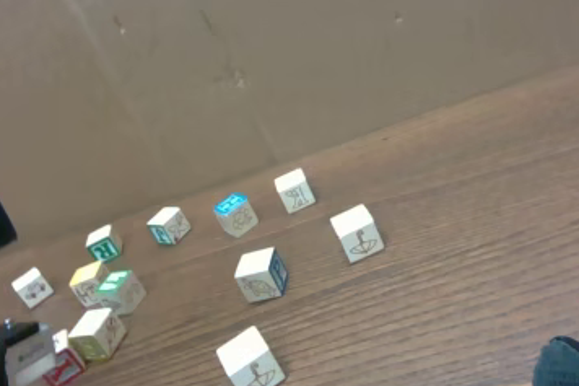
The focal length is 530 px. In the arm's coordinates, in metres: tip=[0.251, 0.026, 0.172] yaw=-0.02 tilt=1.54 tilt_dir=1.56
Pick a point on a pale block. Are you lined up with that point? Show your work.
Pale block: at (254, 373)
Where the gripper would land if it went straight down: below the image
Gap right in the image ≈ -0.092 m
Gap up in the image ≈ 0.171 m
Image right, in the arm's axes = (cos(yaw), sin(yaw)) = (cos(-0.02), sin(-0.02)) = (1.000, -0.020)
Image up, in the arm's axes = (-sin(yaw), cos(yaw)) = (0.020, 1.000)
Move = gap right * image right + gap up * image up = -0.092 * (1.000, -0.020) + 0.171 * (0.020, 1.000) = (-0.089, 0.173) m
Goal = tip + move = (0.251, 0.026) + (-0.089, 0.173) = (0.162, 0.199) m
Distance to move = sqrt((-0.089)^2 + 0.173^2) = 0.195 m
Lined up (within 0.02 m)? 0.195 >= 0.02, so no
